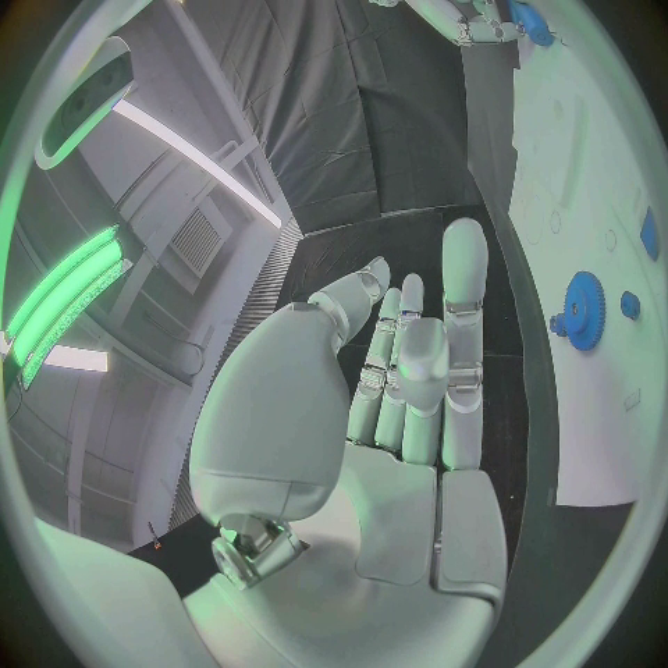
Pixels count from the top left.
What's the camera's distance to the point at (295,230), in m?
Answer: roughly 1.644 meters
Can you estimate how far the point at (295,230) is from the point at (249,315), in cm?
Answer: roughly 76.9 centimeters
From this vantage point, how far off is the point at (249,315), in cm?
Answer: roughly 139.9 centimeters
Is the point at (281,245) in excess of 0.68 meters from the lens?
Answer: yes
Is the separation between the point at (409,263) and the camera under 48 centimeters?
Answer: no
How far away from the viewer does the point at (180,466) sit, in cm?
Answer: roughly 107.2 centimeters
